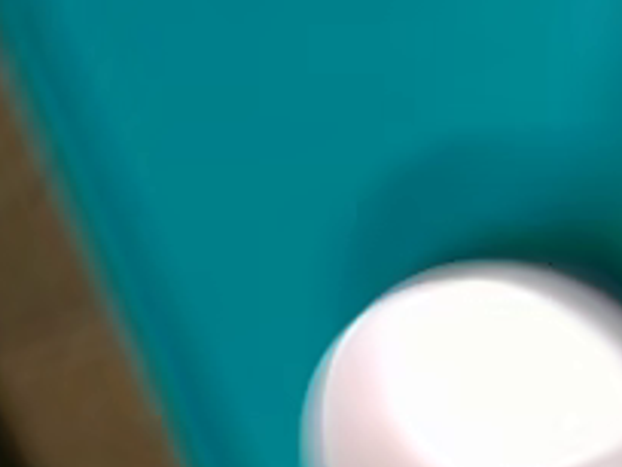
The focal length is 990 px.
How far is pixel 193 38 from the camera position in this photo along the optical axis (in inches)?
14.62

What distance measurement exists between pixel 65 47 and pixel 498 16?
169mm

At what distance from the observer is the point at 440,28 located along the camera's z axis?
0.328 meters

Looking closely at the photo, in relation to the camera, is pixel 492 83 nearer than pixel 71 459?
Yes

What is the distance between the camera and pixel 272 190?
37.3cm

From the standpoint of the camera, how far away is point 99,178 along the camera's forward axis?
0.400 meters

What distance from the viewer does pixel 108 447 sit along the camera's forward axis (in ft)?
1.451

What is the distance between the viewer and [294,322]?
38.4 cm

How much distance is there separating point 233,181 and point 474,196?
0.093 meters

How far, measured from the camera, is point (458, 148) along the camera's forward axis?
1.102ft

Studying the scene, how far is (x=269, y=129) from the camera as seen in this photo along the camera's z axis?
0.367 metres

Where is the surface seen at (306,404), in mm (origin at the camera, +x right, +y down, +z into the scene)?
(1, 65, 391)

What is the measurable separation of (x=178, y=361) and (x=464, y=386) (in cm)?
11.8

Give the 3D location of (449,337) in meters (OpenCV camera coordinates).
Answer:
(0.048, 0.035, 0.340)

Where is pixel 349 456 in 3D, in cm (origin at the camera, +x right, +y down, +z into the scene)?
(1.5, 7.7, 35.2)

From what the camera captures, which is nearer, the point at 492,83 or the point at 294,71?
the point at 492,83

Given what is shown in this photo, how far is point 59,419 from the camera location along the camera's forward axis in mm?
450

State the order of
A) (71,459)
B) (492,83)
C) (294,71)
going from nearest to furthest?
1. (492,83)
2. (294,71)
3. (71,459)

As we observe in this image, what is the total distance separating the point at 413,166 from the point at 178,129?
0.093m

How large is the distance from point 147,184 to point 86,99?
3.9 cm

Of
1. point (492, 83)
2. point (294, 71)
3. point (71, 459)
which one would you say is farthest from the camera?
point (71, 459)

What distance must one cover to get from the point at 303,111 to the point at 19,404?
190 mm

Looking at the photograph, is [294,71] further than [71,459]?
No
